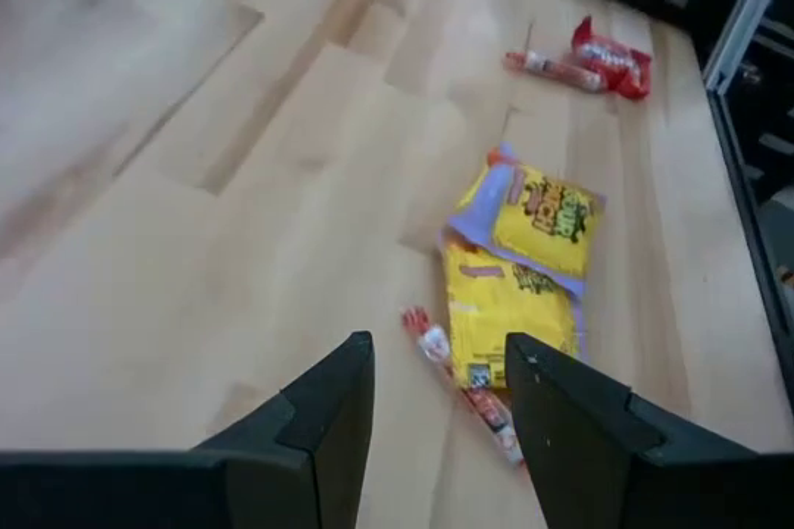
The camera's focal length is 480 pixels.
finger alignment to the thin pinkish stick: right: 1.6cm / down: 5.9cm
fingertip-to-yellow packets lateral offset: right: 4.5cm
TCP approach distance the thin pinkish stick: 7.5cm
